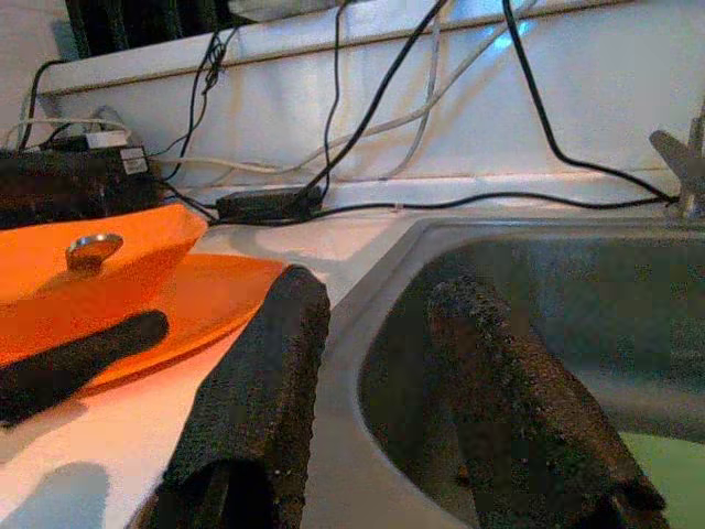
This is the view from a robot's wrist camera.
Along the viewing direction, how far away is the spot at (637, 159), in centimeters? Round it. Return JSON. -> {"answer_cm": 46}
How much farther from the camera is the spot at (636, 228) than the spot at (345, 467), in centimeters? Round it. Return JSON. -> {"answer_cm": 25}
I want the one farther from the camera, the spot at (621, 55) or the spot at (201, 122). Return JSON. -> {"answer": "spot at (201, 122)"}
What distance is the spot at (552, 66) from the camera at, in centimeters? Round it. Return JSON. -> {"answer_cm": 46}
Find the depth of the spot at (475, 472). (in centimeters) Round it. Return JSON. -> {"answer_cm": 8}
